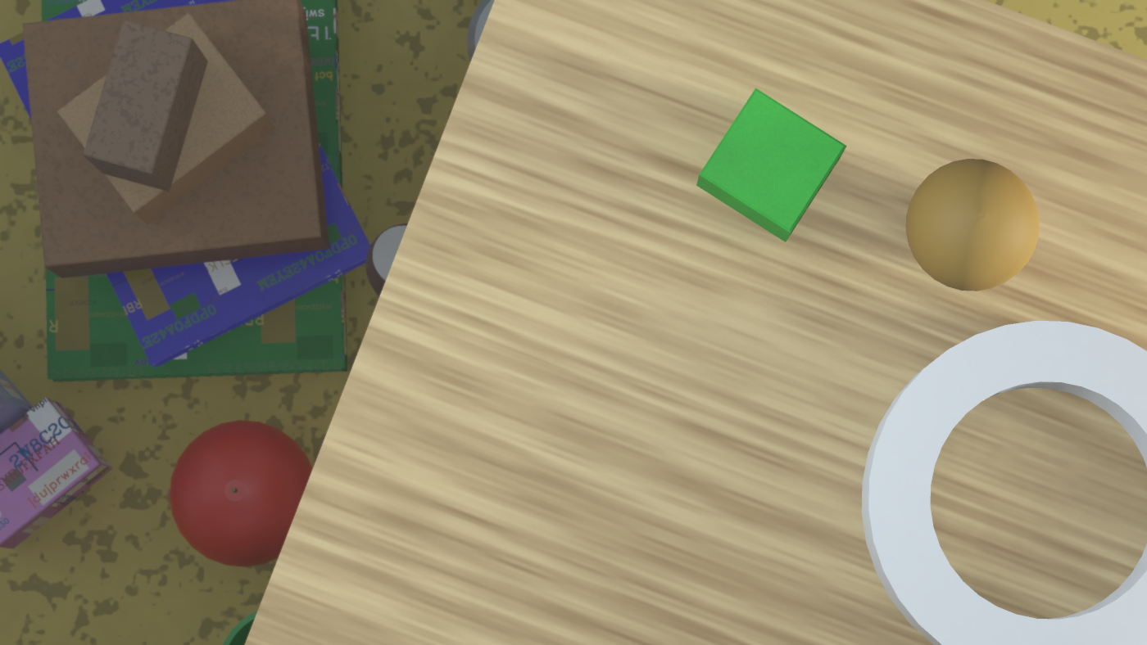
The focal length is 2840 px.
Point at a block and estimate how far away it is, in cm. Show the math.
Location: (770, 164)
Opposite edges: (739, 212), (801, 117)
Size in the image = √((801 - 739)² + (212 - 117)²) = 113 px
Physical size ≈ 3.7 cm
Depth = focal length · physical size / size in the image = 2840 · 3.7 / 113 = 93.0 cm
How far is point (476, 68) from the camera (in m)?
0.95
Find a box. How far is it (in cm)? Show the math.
Location: (224, 207)
Opposite edges: (33, 150), (316, 122)
Size in the image = √((316 - 33)² + (150 - 122)²) = 284 px
Physical size ≈ 14.8 cm
Depth = focal length · physical size / size in the image = 2840 · 14.8 / 284 = 148.0 cm
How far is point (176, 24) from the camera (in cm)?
143.6
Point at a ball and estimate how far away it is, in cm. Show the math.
Location: (972, 224)
Opposite edges: (928, 274), (1015, 175)
Size in the image = √((1015 - 928)² + (274 - 175)²) = 132 px
Physical size ≈ 4.2 cm
Depth = focal length · physical size / size in the image = 2840 · 4.2 / 132 = 90.4 cm
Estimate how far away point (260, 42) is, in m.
1.48
